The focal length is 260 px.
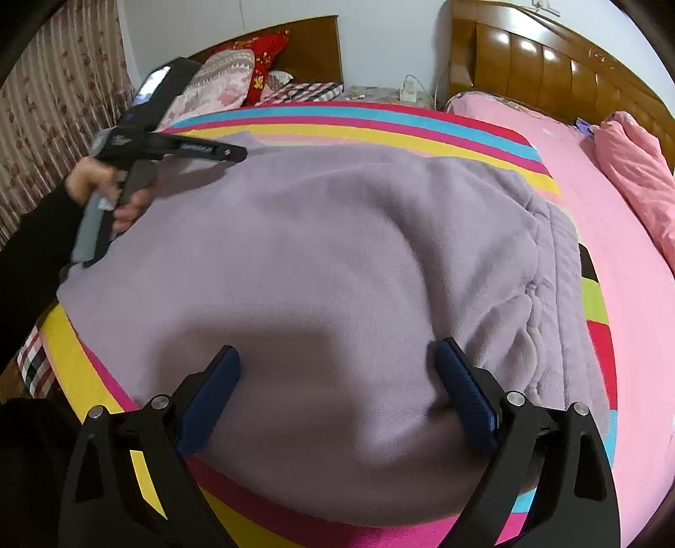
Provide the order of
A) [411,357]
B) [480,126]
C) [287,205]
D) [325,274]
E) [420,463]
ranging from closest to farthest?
[420,463]
[411,357]
[325,274]
[287,205]
[480,126]

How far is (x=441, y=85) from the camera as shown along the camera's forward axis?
1052 mm

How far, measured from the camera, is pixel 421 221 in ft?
0.450

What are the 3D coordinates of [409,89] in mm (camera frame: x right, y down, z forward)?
(347, -939, 1008)

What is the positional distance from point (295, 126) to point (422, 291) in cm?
32.4

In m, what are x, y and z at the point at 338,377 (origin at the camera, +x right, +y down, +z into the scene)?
(0.000, 0.041, 0.104)

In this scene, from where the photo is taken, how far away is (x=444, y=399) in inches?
3.72

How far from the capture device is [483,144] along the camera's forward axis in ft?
0.895

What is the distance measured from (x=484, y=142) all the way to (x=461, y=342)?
1.011ft

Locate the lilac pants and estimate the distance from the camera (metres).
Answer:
(321,261), 0.141 metres

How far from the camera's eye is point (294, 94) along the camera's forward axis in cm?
112.9

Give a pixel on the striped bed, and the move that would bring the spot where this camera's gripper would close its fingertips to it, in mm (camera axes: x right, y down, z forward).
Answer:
(380, 122), offset (56, -254, 184)

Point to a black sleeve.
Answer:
(29, 236)

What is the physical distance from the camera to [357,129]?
0.984 feet

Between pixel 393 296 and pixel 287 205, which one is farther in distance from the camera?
pixel 287 205

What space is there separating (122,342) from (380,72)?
1625 millimetres

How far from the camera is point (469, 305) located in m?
0.112

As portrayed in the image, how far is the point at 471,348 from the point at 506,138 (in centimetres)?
37.1

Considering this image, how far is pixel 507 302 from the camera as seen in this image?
111 millimetres

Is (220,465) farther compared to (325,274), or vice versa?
(325,274)
